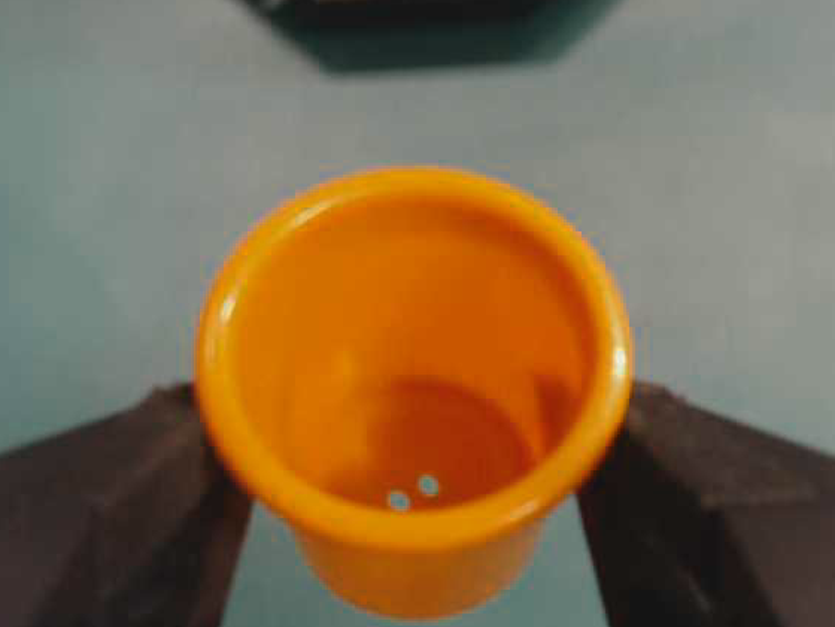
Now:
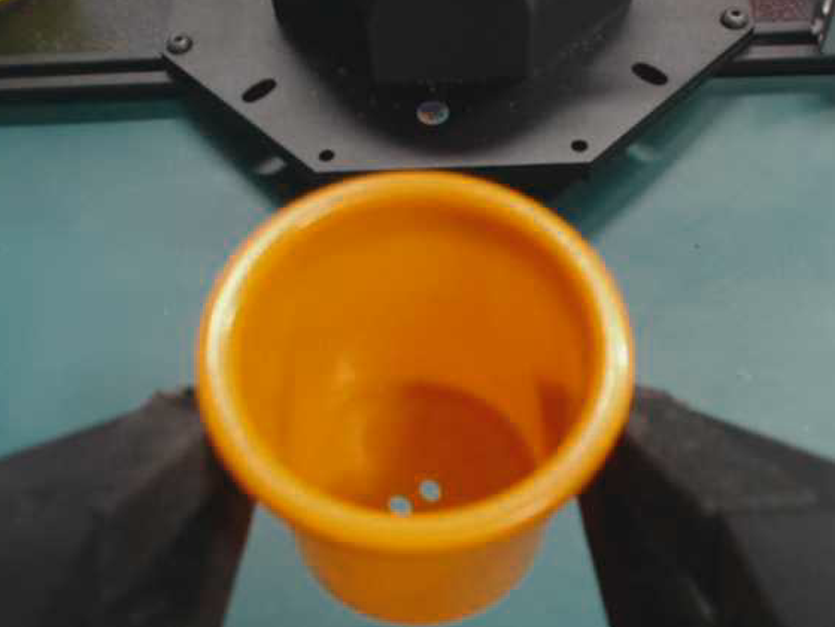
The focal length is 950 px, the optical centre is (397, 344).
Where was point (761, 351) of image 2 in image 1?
[712, 255]
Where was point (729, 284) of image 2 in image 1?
[688, 207]
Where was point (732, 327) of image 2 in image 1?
[690, 238]
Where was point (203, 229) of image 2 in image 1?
[267, 172]
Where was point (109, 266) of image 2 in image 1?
[193, 200]
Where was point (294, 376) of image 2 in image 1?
moved
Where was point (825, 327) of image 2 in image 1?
[764, 237]
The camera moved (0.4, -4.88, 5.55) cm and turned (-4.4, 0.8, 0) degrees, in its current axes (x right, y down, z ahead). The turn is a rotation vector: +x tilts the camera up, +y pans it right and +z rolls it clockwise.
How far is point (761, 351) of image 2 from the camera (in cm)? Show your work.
Match in image 1: (712, 255)
Lens distortion: small
Without the rotation = (712, 255) rotated by (4.4, -0.8, 0) degrees = (700, 181)
Shift in y = 181 − 351 = -170 px
Pixels from centre = 181 − 344 = -163 px
Depth = (focal length × move down − pixels from centre × move ahead) / shift = (950 × (-4.88) − (-163) × 5.55) / (-170) = (-4636 − (-904.65)) / (-170) = -3731.35 / (-170) = 21.9 cm
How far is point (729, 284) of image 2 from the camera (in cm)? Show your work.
Match in image 1: (688, 207)
Lens distortion: small
Without the rotation = (688, 207) rotated by (4.4, -0.8, 0) degrees = (678, 132)
Shift in y = 132 − 284 = -152 px
Pixels from centre = 132 − 344 = -212 px
Depth = (focal length × move down − pixels from centre × move ahead) / shift = (950 × (-4.88) − (-212) × 5.55) / (-152) = (-4636 − (-1176.6)) / (-152) = -3459.4 / (-152) = 22.8 cm
